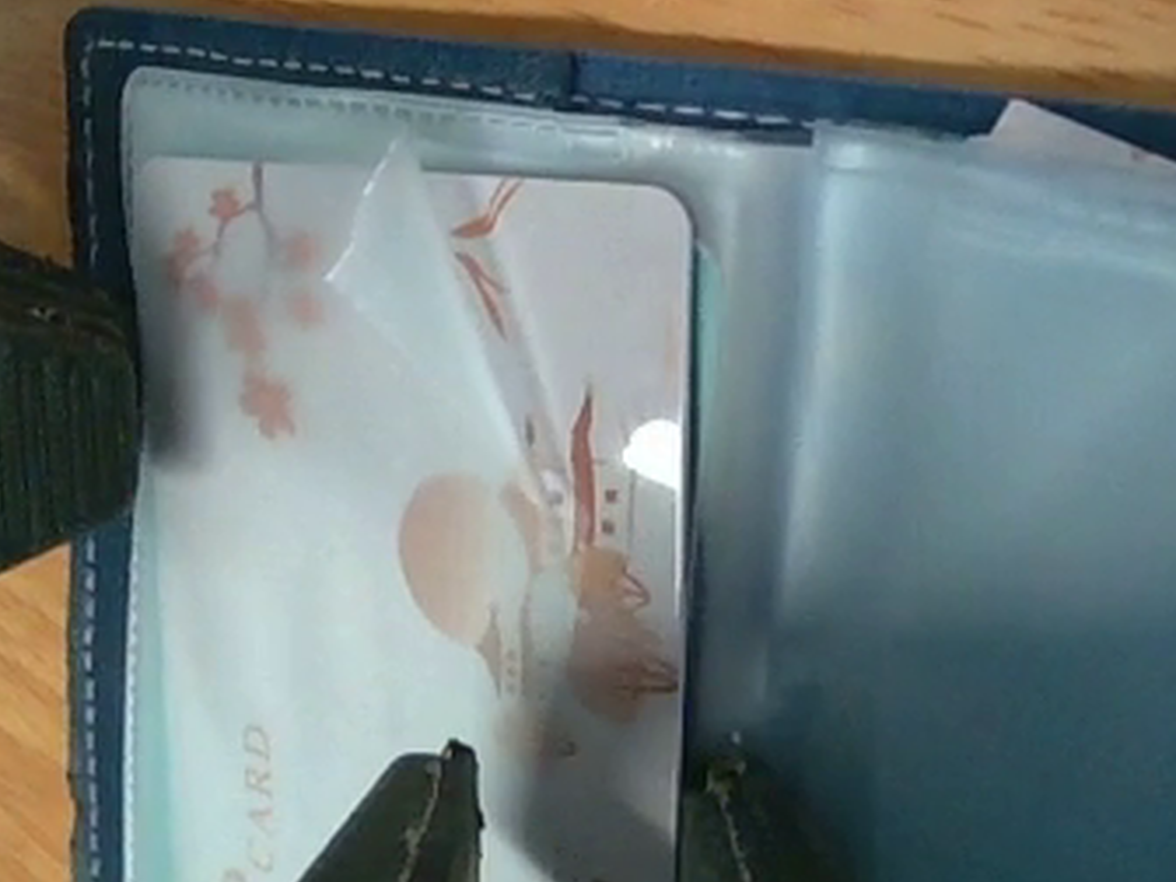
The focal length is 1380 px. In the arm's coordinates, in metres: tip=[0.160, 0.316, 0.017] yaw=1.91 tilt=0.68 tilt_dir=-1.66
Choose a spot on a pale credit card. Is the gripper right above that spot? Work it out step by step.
Pale credit card: at (460, 526)
Going straight down, the gripper lands at: (602, 811)
Gap right in the image ≈ -0.013 m
Gap up in the image ≈ 0.018 m
Image right, in the arm's axes = (cos(yaw), sin(yaw)) = (cos(1.91), sin(1.91)) = (-0.333, 0.943)
Image up, in the arm's axes = (-sin(yaw), cos(yaw)) = (-0.943, -0.333)
Move = gap right · image right + gap up · image up = -0.013 · (-0.333, 0.943) + 0.018 · (-0.943, -0.333) = (-0.013, -0.018) m
Target = tip + move = (0.160, 0.316) + (-0.013, -0.018) = (0.147, 0.298) m
Distance to move = √((-0.013)² + (-0.018)²) = 0.022 m
Lined up (within 0.02 m)? 0.022 ≥ 0.02, so no
